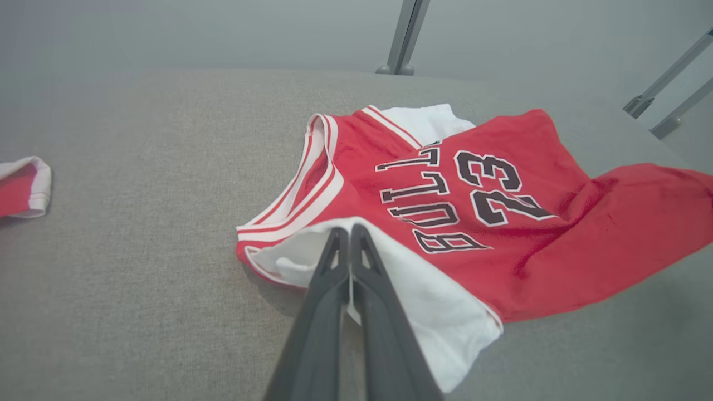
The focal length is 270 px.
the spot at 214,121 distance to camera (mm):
292
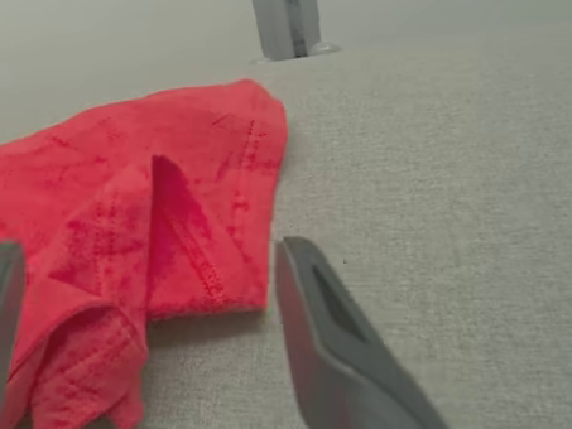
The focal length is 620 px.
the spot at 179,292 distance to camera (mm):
210
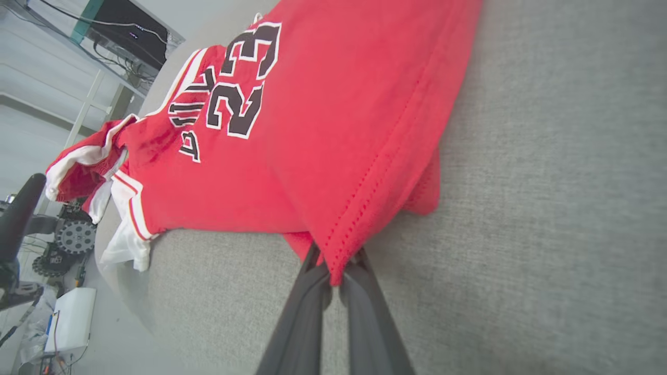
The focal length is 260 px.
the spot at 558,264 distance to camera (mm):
85
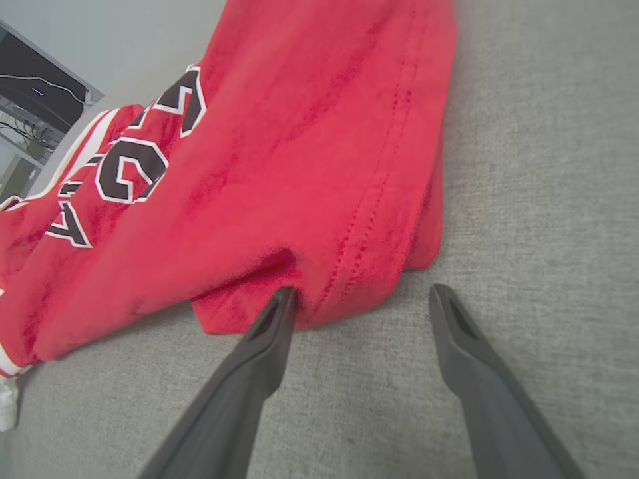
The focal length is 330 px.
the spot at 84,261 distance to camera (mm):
214
